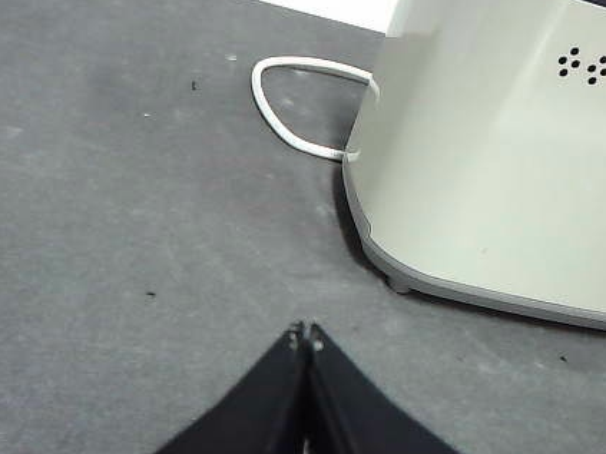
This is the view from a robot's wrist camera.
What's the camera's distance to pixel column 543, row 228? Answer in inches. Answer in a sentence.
The estimated depth of pixel column 543, row 228 from the camera is 12.5 inches.

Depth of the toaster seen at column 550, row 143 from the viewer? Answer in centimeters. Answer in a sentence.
Seen from the camera, the toaster seen at column 550, row 143 lies at a depth of 29.1 centimeters.

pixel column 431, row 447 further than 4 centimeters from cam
yes

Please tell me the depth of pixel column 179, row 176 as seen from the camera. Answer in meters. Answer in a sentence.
Pixel column 179, row 176 lies at roughly 0.394 meters from the camera.

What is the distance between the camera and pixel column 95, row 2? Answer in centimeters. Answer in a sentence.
Looking through the camera, pixel column 95, row 2 is about 59.1 centimeters away.

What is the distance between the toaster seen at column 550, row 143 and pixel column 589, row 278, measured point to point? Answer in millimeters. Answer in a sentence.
Measured in 3D, the distance from the toaster seen at column 550, row 143 to pixel column 589, row 278 is 87 millimeters.

